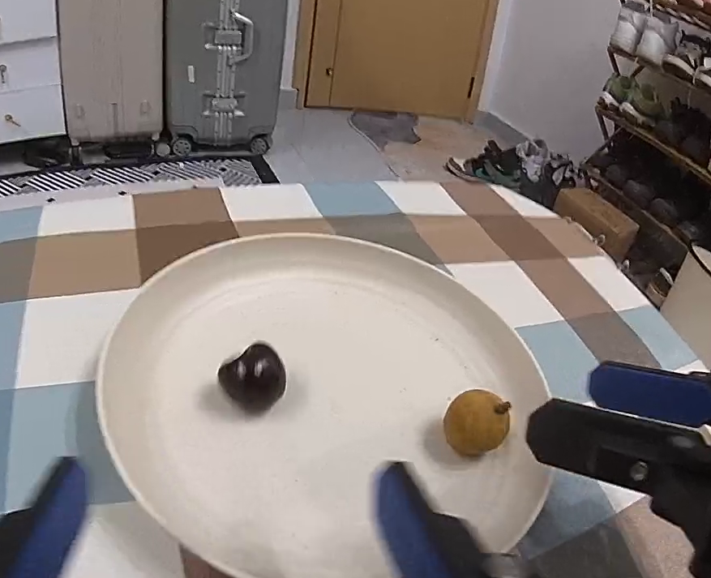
Q: How far would I have to move to get from the white plate near (325, 540) to the dark cherry-like fruit near (254, 375) in a straight line?
a: 4 centimetres b: 12 centimetres c: 7 centimetres
A: c
Q: How far would I have to move to get from point (216, 520) to point (509, 15) in a straight line?
a: 493 centimetres b: 979 centimetres c: 125 centimetres d: 249 centimetres
A: d
Q: How far would I have to move to get from point (511, 27) to point (157, 53) in a straight line?
a: 274 centimetres b: 166 centimetres c: 453 centimetres d: 748 centimetres
A: b
Q: How far would I have to move to get from point (433, 71) to point (178, 47) in a straight line?
a: 212 centimetres b: 129 centimetres
A: b
Q: Identify the one closer to the camera: the white plate near (325, 540) or the dark cherry-like fruit near (254, 375).
a: the white plate b: the dark cherry-like fruit
A: a
Q: camera distance: point (216, 520) less than point (433, 71)?
a: No b: Yes
A: b
